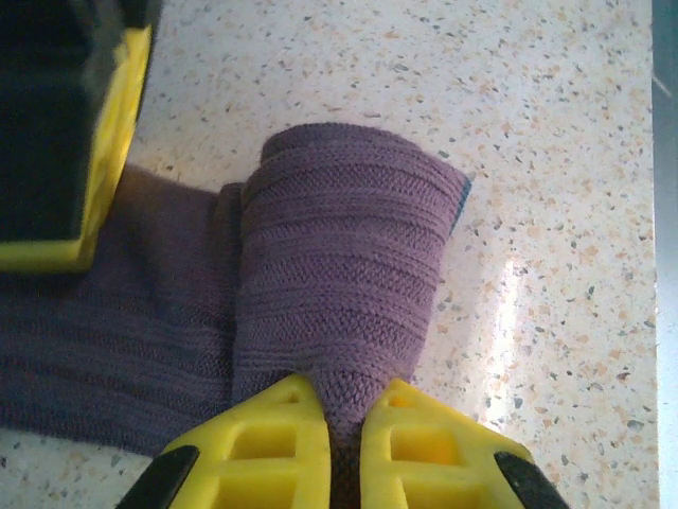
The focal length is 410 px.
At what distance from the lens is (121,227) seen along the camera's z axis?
12.2cm

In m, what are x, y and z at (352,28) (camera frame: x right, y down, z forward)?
(0.005, -0.092, 0.167)

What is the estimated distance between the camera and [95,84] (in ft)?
0.205

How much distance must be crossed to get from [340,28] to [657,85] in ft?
0.438

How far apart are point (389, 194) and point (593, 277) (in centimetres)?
9.2

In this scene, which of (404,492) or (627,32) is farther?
(627,32)

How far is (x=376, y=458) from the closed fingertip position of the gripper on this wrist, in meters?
0.033

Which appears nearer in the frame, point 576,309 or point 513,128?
point 576,309

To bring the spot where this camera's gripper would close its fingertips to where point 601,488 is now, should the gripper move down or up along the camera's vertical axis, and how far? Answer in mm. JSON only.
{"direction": "down", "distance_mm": 32}

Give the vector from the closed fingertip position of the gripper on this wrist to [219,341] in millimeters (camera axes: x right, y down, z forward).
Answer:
(-32, -11, 14)

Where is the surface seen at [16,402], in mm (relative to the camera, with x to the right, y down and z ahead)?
(-84, 39, 106)

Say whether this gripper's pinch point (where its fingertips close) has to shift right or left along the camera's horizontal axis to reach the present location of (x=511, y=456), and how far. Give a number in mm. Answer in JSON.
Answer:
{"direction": "right", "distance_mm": 24}

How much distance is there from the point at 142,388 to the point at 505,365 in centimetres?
10.4

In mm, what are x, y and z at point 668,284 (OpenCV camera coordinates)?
(112, 10, 138)

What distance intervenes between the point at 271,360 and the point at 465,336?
68mm

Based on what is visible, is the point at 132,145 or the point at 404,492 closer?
the point at 404,492

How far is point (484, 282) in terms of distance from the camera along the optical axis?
13.3cm

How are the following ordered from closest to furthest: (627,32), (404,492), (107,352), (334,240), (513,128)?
1. (404,492)
2. (334,240)
3. (107,352)
4. (513,128)
5. (627,32)

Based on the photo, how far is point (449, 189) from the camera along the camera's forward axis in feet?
0.317

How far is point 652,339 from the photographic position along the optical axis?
131 millimetres

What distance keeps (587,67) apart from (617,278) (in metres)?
0.092

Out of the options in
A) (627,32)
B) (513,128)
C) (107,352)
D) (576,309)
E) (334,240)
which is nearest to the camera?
(334,240)

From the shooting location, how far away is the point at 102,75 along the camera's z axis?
0.213 ft

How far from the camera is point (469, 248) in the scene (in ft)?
0.450

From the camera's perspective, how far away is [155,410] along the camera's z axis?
0.347 ft

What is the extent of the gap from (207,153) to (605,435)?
15.3 cm

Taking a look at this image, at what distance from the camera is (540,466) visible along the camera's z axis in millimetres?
116
